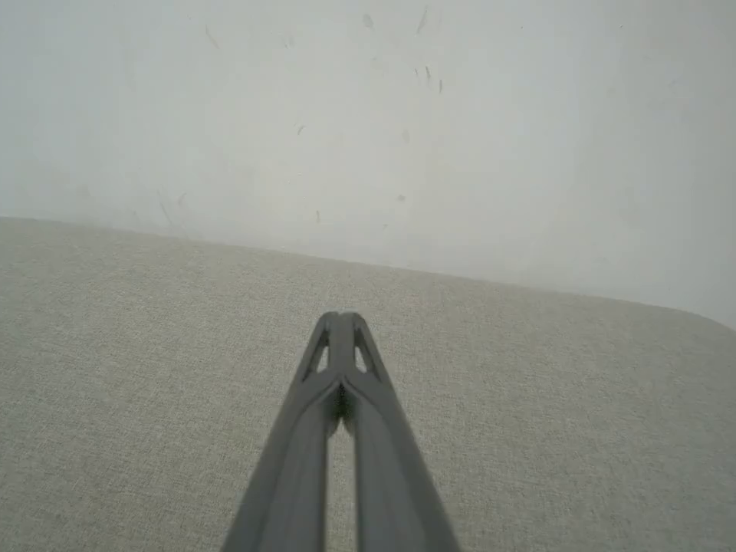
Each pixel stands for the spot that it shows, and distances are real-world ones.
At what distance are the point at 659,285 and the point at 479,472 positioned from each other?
0.536 meters

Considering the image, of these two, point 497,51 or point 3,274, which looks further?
point 497,51

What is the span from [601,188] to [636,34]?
0.602 feet

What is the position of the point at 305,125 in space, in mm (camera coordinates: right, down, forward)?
(-87, -208, 516)

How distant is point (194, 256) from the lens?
0.433 meters

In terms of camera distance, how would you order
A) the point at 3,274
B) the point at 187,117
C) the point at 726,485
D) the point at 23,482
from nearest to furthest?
1. the point at 23,482
2. the point at 726,485
3. the point at 3,274
4. the point at 187,117

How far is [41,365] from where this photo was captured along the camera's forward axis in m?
0.260

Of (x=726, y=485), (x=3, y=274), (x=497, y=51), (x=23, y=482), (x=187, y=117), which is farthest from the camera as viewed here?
(x=187, y=117)

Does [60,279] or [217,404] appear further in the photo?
[60,279]

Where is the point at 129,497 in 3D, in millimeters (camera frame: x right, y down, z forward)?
(-132, 123, 198)

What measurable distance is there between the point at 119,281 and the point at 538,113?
0.521 meters

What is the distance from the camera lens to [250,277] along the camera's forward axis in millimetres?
402

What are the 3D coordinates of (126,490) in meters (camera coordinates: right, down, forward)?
(-0.135, 0.120, 0.201)

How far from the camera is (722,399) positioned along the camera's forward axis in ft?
1.106

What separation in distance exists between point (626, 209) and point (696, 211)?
0.092 m

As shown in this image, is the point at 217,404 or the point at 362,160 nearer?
the point at 217,404

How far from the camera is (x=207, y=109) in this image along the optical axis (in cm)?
51.5

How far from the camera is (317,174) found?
55.5 cm

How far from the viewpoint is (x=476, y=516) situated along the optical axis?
0.218 metres

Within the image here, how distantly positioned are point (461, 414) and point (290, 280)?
0.218 meters

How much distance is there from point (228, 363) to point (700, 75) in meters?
0.595

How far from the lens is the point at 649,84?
0.451 meters

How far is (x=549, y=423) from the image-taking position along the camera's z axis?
0.924ft
